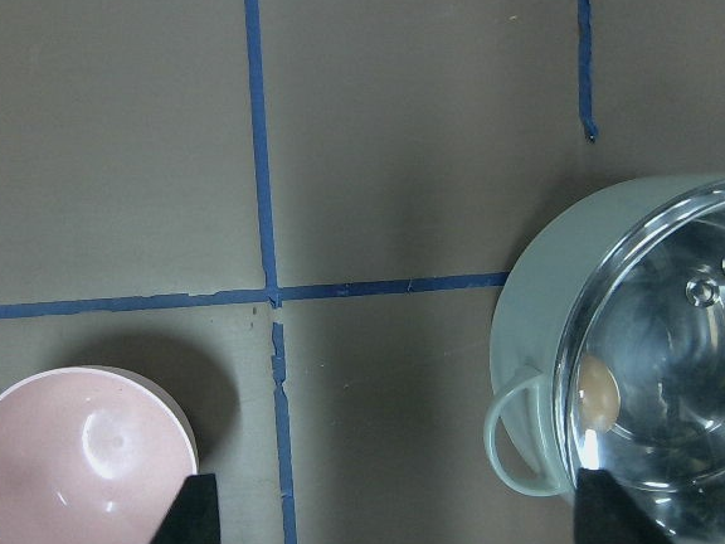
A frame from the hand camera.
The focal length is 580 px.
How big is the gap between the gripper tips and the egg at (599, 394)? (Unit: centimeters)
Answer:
around 28.4 cm
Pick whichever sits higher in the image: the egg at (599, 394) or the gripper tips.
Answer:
the egg at (599, 394)
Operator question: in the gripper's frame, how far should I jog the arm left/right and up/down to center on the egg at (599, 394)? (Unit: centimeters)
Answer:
right by 15.9 cm / down by 4.7 cm
